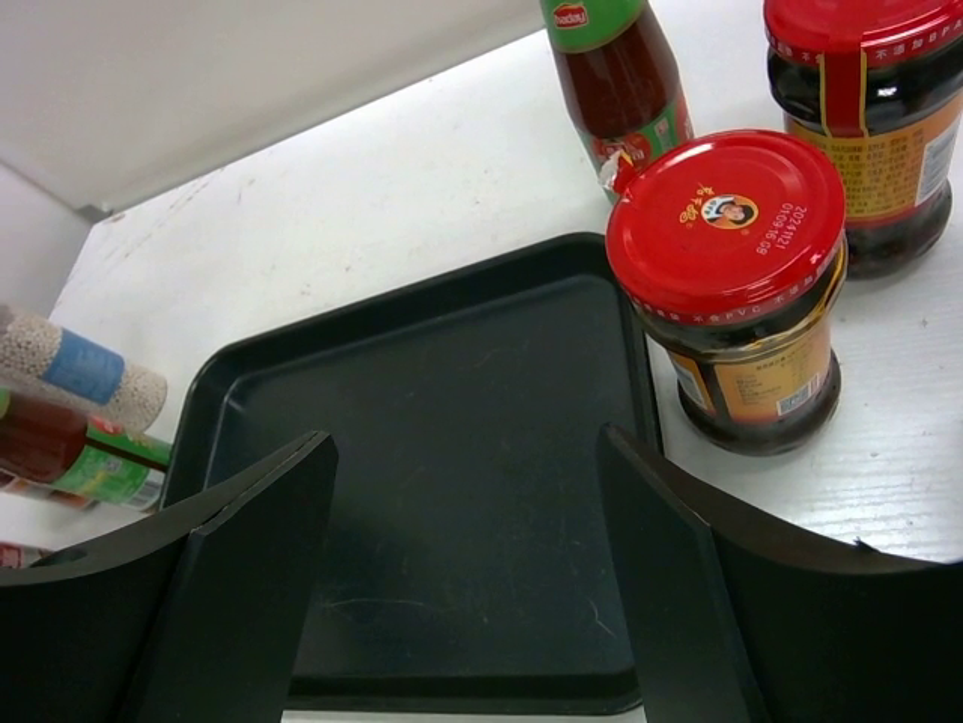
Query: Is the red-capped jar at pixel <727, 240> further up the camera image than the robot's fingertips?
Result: Yes.
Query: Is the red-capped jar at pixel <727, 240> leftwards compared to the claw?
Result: No.
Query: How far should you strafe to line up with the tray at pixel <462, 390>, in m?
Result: Left: 0.007 m.
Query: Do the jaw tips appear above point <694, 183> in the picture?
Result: No.
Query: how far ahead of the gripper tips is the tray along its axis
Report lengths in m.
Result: 0.136 m.
